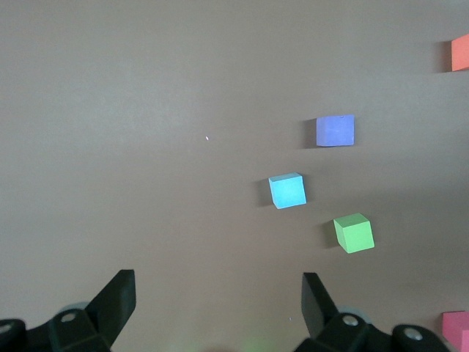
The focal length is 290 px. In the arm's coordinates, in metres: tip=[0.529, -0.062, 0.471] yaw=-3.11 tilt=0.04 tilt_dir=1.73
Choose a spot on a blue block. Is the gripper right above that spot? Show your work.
Blue block: pixel (287, 188)
Where the gripper would land: (231, 180)
Error right in the picture ≈ 0.116 m
Error up in the picture ≈ -0.013 m
Picture right, in the arm's axes = (cos(yaw), sin(yaw)) = (cos(-3.11), sin(-3.11)) = (-1.000, -0.032)
Picture up, in the arm's axes = (-sin(yaw), cos(yaw)) = (0.032, -1.000)
Move = error right · picture right + error up · picture up = 0.116 · (-1.000, -0.032) + (-0.013) · (0.032, -1.000) = (-0.116, 0.009) m
Goal = tip + move = (0.529, -0.062) + (-0.116, 0.009) = (0.413, -0.053) m
Length of the move = √((-0.116)² + 0.009²) = 0.116 m
Lined up (within 0.02 m)? 0.116 ≥ 0.02, so no
